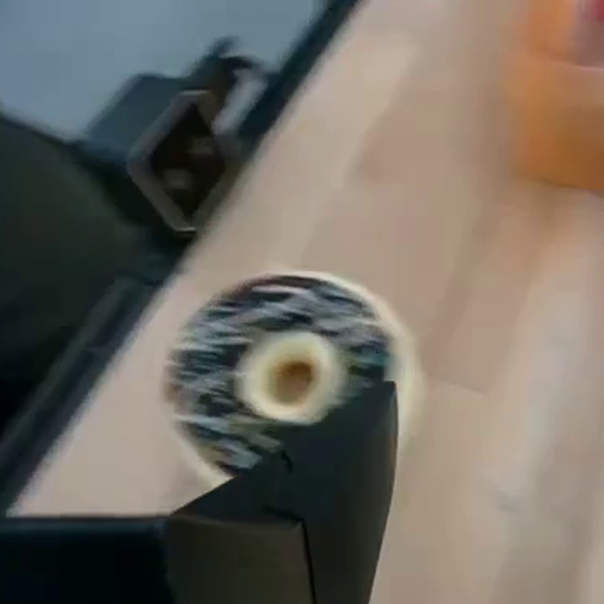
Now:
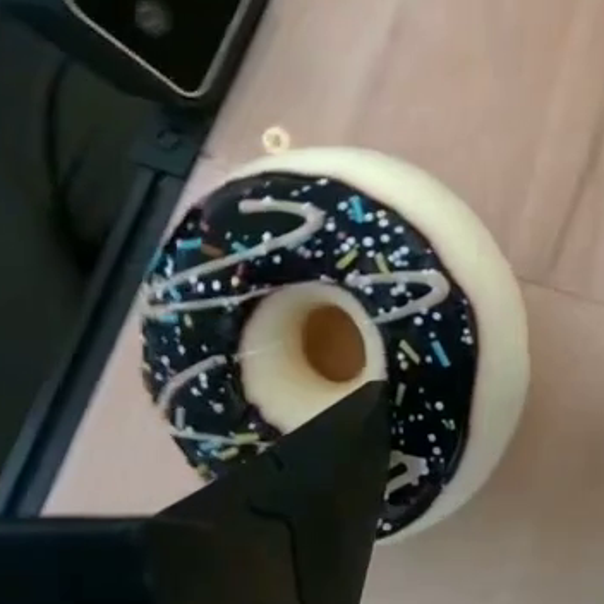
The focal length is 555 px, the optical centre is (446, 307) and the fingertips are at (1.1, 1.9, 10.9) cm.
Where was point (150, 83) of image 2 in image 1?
[152, 218]
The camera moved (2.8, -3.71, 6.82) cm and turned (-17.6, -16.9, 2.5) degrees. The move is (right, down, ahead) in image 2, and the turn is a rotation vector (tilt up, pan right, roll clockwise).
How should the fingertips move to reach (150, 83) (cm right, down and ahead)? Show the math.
Same point in image 1: (152, 218)
Lens distortion: small
Corrected for the turn = (152, 218) rotated by (17.6, 16.9, -2.5) degrees = (315, 57)
Disparity in x = 315 - 150 = 165 px
Pixels from centre = 315 - 446 = -131 px
Depth = (focal length · move right - pixels from centre · move ahead) / disparity = (555 · 2.8 - (-131) · 6.82) / 165 = (1554 - (-893.42)) / 165 = 2447.42 / 165 = 14.8 cm
Right of the camera = (x - centre x) · depth / focal length = (150 - 446) · 14.8 / 555 = -7.9 cm
Down from the camera = (y - centre y) · depth / focal length = (83 - 307) · 14.8 / 555 = -6.0 cm
From the fingertips = (right, down, depth) - fingertips = (-7.9, -6.0, 14.8) - (1.1, 1.9, 10.9) = (-9.0, -7.9, 3.9) cm
Between the fingers? no
